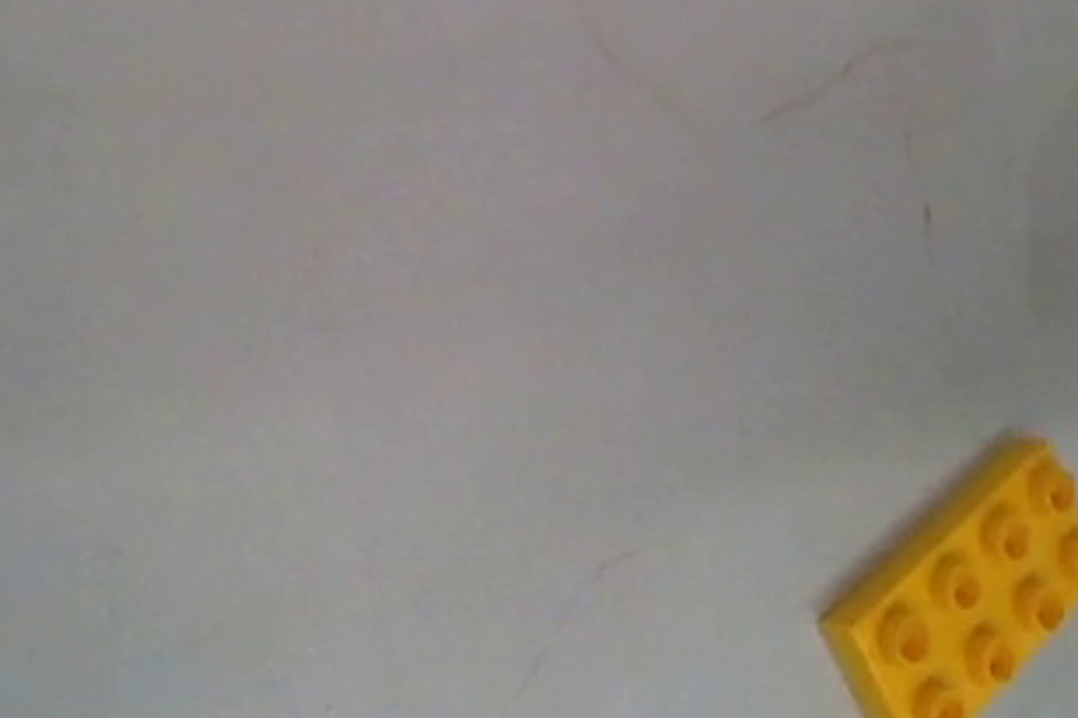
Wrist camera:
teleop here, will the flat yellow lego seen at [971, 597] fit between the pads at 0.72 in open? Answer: No
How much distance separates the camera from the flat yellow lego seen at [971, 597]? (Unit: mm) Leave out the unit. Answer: 257
